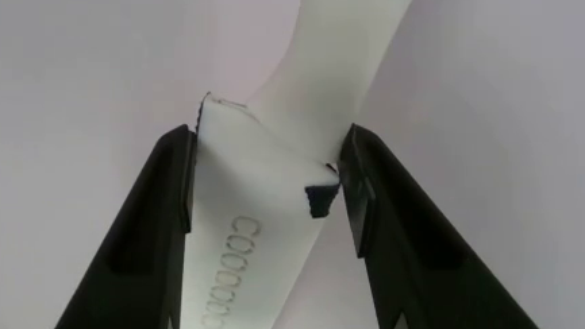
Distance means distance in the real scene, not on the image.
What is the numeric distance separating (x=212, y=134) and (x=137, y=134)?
10.5 centimetres

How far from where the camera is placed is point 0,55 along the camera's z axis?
0.193 metres

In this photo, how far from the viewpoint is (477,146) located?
9.12 inches

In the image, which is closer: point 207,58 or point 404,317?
point 404,317

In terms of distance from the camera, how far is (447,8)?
22.1 centimetres

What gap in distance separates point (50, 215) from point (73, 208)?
0.012 metres

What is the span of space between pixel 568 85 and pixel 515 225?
0.245 feet

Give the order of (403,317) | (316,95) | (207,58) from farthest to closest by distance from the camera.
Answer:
1. (207,58)
2. (316,95)
3. (403,317)

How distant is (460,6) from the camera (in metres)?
0.221

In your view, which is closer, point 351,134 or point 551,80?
point 351,134

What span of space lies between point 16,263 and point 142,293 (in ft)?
0.584

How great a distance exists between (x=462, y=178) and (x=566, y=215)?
0.192 feet

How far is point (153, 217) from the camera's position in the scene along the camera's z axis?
92 mm

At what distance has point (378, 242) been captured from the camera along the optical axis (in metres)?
0.100

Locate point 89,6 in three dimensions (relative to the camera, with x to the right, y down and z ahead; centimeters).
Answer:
(-9.7, -7.6, 19.7)

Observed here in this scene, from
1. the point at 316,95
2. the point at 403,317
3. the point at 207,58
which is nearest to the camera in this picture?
the point at 403,317

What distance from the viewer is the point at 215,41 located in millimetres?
207

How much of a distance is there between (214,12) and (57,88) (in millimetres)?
84

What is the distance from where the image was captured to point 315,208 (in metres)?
0.128

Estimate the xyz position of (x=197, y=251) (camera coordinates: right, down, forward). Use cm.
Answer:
(-3.1, 2.8, 14.0)

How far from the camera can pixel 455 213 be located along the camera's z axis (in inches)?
9.22

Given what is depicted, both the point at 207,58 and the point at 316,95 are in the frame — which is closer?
the point at 316,95

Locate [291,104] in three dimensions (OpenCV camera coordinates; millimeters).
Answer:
(-1, -15, 113)
